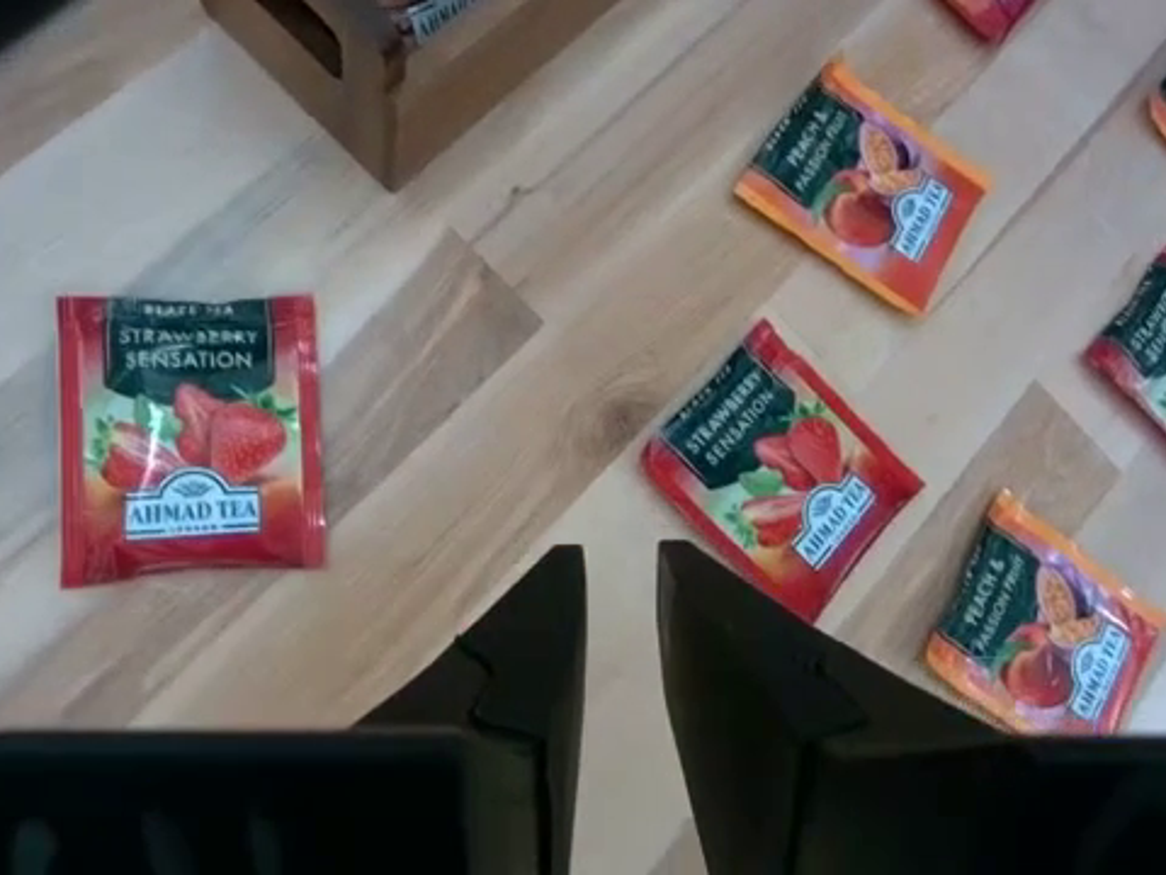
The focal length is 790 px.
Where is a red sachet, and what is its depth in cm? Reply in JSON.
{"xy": [190, 448], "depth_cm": 20.6}
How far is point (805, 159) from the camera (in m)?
0.26
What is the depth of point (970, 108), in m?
0.28
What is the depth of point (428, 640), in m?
0.22
